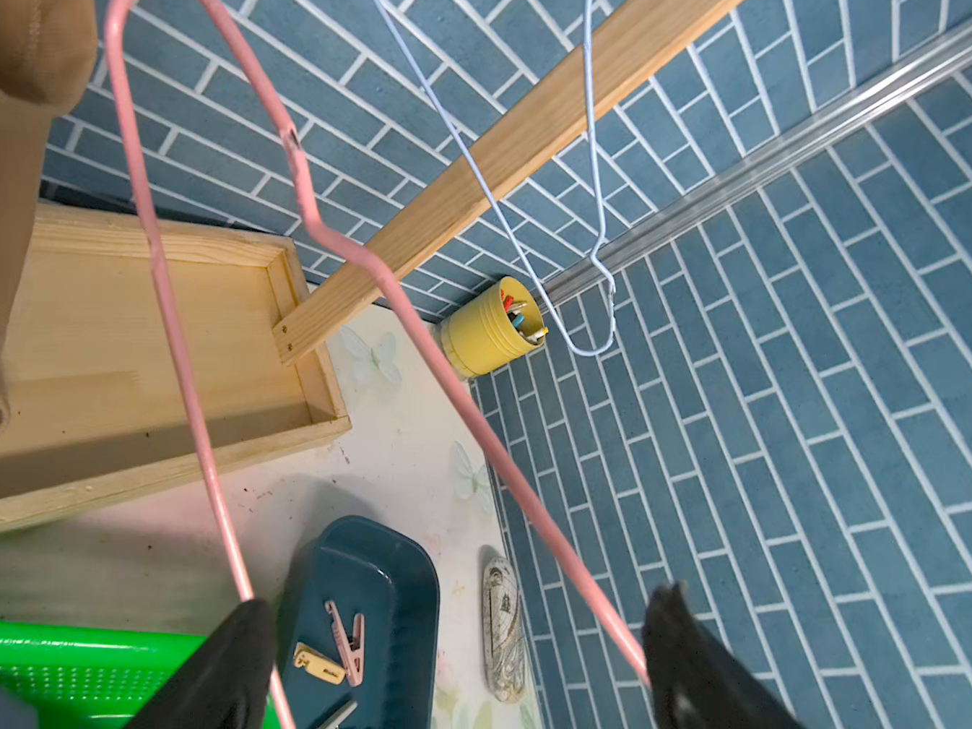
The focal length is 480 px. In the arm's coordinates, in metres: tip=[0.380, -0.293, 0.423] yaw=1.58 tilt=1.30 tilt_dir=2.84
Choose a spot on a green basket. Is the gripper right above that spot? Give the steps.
Green basket: at (84, 676)
Spot straight below the gripper: (13, 701)
Error right in the image ~ 0.032 m
Error up in the image ~ 0.014 m
Image right, in the arm's axes = (cos(yaw), sin(yaw)) = (cos(1.58), sin(1.58)) = (-0.009, 1.000)
Image up, in the arm's axes = (-sin(yaw), cos(yaw)) = (-1.000, -0.009)
Move = error right * image right + error up * image up = 0.032 * (-0.009, 1.000) + 0.014 * (-1.000, -0.009) = (-0.014, 0.032) m
Target = tip + move = (0.380, -0.293) + (-0.014, 0.032) = (0.366, -0.261) m
Length of the move = sqrt((-0.014)**2 + 0.032**2) = 0.035 m
Lined up (within 0.02 m)? 0.035 >= 0.02, so no
